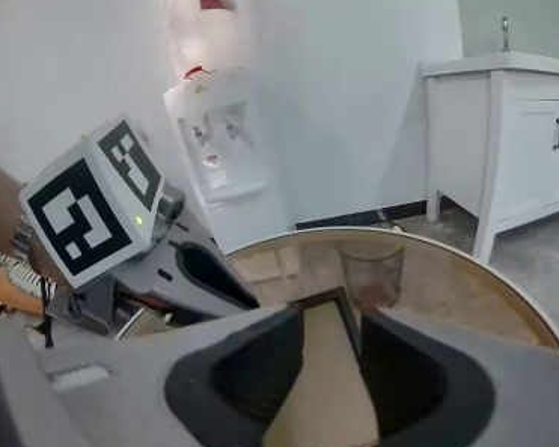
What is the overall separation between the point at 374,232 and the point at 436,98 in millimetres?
820

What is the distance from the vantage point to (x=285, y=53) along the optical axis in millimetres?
821

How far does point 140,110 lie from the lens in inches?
39.73

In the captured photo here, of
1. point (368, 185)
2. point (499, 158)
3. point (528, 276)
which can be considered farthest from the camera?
point (368, 185)

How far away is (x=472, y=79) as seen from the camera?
1.658 feet

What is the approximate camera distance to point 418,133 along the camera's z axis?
36.07 inches

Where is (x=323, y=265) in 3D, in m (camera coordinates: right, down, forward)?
(0.091, 0.091, 0.475)

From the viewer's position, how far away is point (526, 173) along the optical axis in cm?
50.6

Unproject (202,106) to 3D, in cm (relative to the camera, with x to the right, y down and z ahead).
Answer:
(-26.4, -37.6, 68.8)

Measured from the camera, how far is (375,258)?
0.43 metres

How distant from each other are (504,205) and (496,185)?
0.11 meters

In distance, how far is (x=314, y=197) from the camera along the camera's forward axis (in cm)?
115.5

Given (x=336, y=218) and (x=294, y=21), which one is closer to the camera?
(x=294, y=21)

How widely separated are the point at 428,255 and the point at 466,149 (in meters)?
0.66

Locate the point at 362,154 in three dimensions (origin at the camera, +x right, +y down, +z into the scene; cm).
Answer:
(39.5, -33.5, 100.9)

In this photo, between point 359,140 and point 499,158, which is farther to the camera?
point 359,140

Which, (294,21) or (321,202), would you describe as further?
(321,202)

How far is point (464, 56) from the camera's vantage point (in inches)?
29.77

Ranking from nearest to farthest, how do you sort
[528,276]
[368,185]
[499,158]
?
[499,158], [528,276], [368,185]

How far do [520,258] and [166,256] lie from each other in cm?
122.4

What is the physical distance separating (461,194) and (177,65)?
1.27m

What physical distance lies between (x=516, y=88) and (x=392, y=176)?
700 mm

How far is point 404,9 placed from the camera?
638 mm
